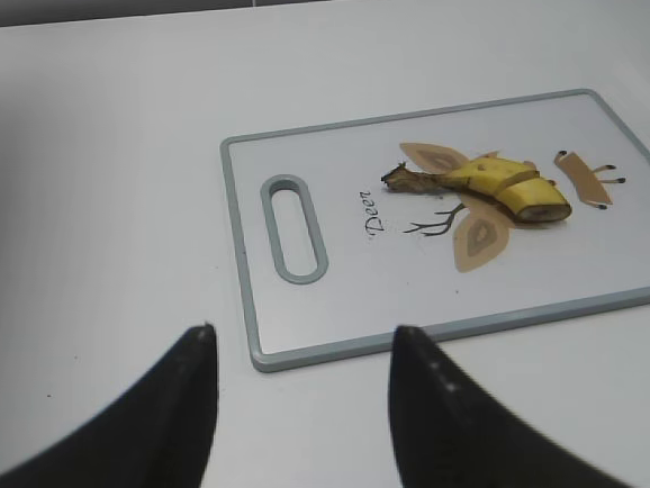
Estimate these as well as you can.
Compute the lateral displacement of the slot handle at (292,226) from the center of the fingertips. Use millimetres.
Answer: 4 millimetres left
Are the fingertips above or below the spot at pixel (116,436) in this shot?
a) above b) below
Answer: a) above
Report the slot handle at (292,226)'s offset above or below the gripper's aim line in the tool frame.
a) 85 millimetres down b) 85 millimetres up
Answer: a) 85 millimetres down
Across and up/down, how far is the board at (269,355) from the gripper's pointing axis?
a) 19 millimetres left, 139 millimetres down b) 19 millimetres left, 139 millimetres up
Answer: a) 19 millimetres left, 139 millimetres down
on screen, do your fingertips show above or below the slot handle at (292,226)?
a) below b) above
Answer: a) below
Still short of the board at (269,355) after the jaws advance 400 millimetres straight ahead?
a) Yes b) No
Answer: b) No
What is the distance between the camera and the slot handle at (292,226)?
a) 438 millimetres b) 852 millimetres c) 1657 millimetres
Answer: a) 438 millimetres
